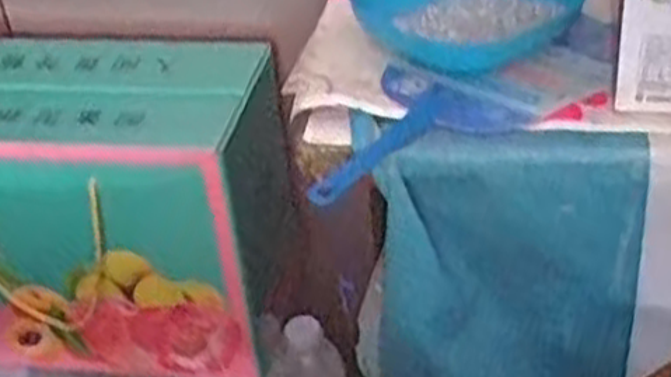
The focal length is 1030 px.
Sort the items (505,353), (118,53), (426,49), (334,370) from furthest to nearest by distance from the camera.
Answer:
(334,370) > (118,53) > (505,353) > (426,49)

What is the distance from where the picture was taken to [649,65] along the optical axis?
57.5cm

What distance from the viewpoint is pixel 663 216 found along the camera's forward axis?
22.88 inches

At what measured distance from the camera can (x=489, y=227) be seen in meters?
0.621

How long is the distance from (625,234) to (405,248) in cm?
13.6

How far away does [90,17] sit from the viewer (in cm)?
87.5

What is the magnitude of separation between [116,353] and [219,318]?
10.4 centimetres

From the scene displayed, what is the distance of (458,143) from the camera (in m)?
0.584

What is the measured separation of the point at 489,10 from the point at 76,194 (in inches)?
12.70

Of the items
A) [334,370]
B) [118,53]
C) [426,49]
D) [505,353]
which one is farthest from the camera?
[334,370]

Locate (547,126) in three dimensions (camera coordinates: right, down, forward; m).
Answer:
(0.121, -0.035, 0.585)

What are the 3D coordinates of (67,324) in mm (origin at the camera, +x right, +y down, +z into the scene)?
(-217, 111, 844)

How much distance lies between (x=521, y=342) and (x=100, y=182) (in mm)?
318

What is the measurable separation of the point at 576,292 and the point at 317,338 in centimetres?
33.3

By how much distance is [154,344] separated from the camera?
84.3cm

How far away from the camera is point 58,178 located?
2.452 ft

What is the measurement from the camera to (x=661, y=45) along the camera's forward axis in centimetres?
56.0

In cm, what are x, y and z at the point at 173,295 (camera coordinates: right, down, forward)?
(-12.6, 8.3, 80.3)

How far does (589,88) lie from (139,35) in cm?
42.2

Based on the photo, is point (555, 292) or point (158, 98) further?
point (158, 98)

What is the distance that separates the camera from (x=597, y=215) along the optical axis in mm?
590

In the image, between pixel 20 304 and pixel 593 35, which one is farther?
pixel 20 304

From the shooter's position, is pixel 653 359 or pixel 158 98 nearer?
pixel 653 359
